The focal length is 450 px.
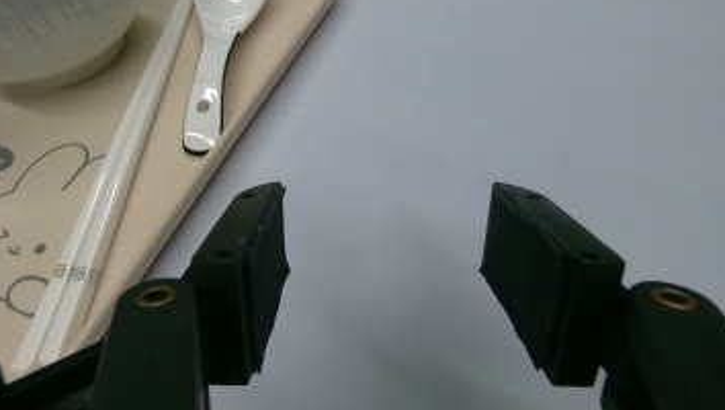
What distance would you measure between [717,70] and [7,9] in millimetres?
293

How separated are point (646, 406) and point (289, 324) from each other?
0.348ft

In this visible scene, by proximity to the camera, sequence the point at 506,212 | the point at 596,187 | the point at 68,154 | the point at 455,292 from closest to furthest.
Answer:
the point at 506,212
the point at 455,292
the point at 596,187
the point at 68,154

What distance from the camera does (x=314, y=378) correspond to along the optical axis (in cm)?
13.8

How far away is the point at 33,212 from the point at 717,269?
0.835 feet

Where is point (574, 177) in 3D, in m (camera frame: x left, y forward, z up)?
(-0.082, 0.174, 0.011)

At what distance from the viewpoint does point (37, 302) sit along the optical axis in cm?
15.4

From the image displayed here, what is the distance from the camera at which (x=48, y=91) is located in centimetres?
21.7

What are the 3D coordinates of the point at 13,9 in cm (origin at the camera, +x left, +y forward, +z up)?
(13.1, 16.0, 7.3)

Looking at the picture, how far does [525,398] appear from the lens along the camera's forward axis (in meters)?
0.132

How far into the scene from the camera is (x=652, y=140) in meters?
0.182

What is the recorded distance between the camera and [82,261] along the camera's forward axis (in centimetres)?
15.9

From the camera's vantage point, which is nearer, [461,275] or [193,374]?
[193,374]

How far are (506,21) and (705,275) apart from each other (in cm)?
14.7

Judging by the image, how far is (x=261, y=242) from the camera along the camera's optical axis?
0.268ft

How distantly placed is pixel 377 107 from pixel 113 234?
0.398ft

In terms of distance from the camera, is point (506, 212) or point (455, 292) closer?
point (506, 212)

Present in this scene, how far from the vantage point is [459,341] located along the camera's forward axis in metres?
0.142

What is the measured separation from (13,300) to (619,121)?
0.805 ft

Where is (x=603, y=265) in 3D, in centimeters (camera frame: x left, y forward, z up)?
(-3.8, 7.2, -1.0)

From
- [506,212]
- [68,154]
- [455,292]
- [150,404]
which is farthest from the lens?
[68,154]

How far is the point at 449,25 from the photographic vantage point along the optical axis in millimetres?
230

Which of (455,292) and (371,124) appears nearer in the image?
(455,292)
